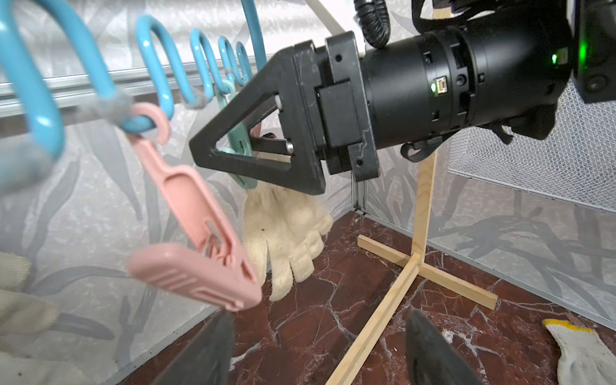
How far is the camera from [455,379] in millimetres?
64

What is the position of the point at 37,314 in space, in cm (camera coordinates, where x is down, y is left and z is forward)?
(14.5, 34.7, 35.9)

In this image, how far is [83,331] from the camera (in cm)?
40.2

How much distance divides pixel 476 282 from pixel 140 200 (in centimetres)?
59.9

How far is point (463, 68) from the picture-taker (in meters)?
0.13

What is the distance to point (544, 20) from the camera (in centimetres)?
12.1

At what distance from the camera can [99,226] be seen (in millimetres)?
379

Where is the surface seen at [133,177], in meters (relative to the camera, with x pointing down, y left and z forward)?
(-0.022, 0.252, 0.388)

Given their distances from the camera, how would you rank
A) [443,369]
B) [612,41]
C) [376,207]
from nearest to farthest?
[443,369]
[612,41]
[376,207]

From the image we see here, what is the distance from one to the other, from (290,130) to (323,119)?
0.059 ft

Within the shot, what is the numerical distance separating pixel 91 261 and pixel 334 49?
0.44 m

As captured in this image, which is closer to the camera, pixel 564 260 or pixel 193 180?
pixel 193 180

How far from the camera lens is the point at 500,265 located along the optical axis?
1.866 feet

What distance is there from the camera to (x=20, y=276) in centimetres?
33.8

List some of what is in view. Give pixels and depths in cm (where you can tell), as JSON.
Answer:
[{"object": "mint clip", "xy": [238, 138], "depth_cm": 16.7}, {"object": "off-white glove", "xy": [284, 227]}, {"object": "pink clip", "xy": [195, 235]}]

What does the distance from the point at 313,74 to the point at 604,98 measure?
124 millimetres

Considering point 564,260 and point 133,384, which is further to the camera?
point 564,260

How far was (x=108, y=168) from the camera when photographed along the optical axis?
0.36 meters
